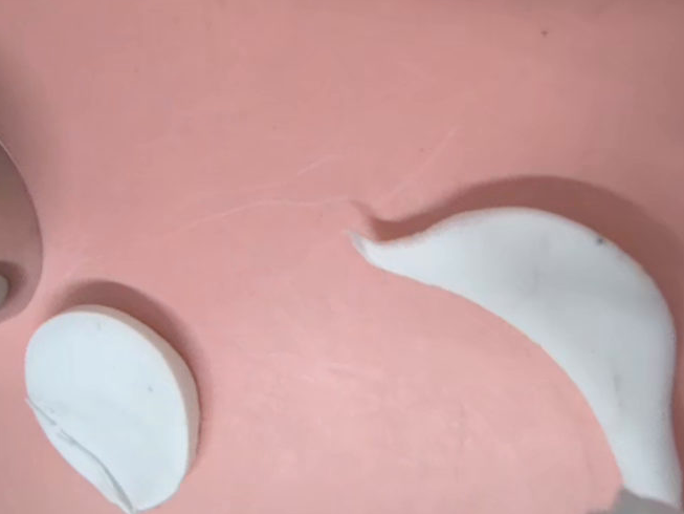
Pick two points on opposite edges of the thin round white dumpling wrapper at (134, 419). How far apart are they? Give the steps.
Actual span ≈ 6.1 cm
Edge pixels: (41, 325), (186, 471)
Apparent span = √((186 − 41)² + (471 − 325)²) = 206 px
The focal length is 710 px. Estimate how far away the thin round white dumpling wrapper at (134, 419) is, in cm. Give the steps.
Depth = focal length × actual span ÷ apparent span = 710 × 6.1 ÷ 206 = 21.0 cm
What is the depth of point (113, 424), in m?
0.220
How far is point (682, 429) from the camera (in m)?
0.150
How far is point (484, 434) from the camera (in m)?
0.171
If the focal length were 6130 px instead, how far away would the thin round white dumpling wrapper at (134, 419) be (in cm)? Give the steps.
Depth = focal length × actual span ÷ apparent span = 6130 × 6.1 ÷ 206 = 181.5 cm
